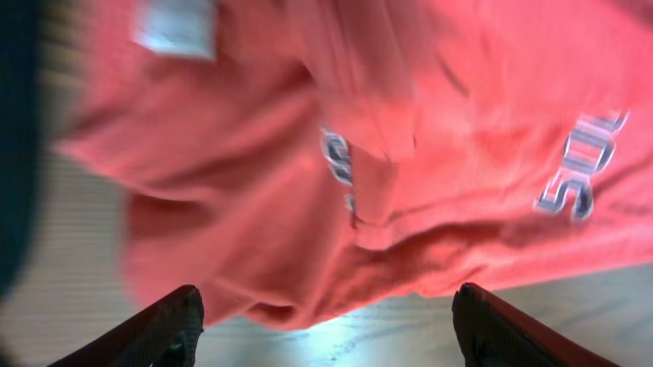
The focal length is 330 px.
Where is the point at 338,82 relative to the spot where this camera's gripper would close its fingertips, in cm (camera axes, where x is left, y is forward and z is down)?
(-0.6, 8.4, -8.9)

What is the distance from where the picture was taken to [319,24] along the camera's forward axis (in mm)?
171

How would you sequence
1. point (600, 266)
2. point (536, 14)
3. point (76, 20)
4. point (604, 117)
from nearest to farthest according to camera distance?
point (76, 20), point (536, 14), point (604, 117), point (600, 266)

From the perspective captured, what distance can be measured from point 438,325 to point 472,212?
0.11 metres

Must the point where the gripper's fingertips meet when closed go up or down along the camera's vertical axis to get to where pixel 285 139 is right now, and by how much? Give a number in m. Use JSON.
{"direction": "up", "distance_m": 0.061}

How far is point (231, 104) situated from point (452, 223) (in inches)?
6.69

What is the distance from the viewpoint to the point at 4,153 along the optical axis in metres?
0.17

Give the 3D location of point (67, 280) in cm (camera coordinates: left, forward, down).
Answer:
(16.5, 20.7, 6.1)

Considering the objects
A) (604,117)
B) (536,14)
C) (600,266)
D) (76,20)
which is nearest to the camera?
(76,20)

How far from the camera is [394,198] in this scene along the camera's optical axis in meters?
0.22

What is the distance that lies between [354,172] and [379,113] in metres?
0.04

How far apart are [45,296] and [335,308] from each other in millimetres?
187

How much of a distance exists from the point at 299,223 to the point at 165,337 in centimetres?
14.4

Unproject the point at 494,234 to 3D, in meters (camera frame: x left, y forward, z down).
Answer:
(-0.123, 0.246, 0.038)

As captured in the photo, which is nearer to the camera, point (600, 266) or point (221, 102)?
point (221, 102)

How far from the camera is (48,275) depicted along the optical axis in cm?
20.3

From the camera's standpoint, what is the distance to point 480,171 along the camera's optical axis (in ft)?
0.74

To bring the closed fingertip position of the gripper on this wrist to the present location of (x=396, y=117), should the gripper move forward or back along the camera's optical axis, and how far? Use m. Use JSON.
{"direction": "forward", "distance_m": 0.087}

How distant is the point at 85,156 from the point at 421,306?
0.26 metres

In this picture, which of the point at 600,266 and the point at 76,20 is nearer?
the point at 76,20

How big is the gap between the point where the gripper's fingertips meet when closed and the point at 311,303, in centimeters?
14.6

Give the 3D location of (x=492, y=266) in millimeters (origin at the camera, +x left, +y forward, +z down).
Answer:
(-126, 254, 64)

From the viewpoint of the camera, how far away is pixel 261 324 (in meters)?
0.24

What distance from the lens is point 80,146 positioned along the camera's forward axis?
0.593 ft

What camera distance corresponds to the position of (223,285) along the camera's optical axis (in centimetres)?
22.3

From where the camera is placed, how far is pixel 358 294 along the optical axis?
23.5 cm
